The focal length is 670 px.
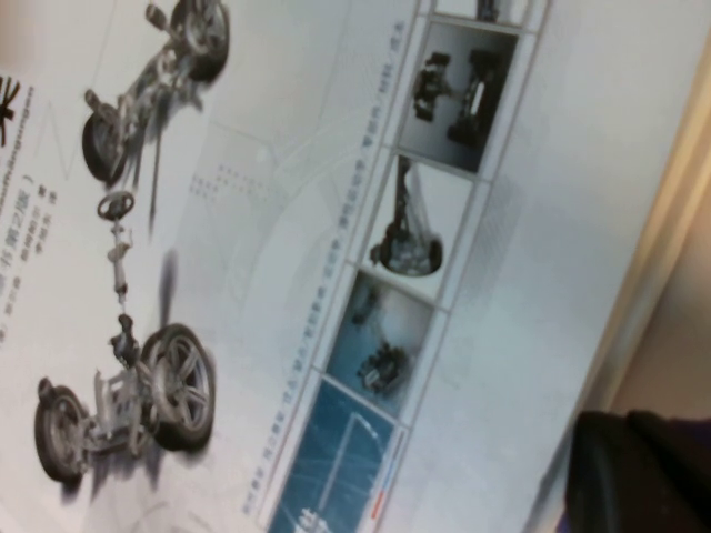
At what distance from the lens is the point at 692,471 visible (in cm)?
9.3

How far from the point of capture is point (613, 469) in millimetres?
94

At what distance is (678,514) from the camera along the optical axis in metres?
0.082

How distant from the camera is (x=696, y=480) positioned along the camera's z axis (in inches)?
3.58

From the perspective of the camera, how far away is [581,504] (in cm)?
10.7

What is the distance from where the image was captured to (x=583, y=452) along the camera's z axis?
10.8 centimetres

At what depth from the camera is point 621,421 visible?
10.9 cm

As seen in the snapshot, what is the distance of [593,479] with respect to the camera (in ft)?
0.328
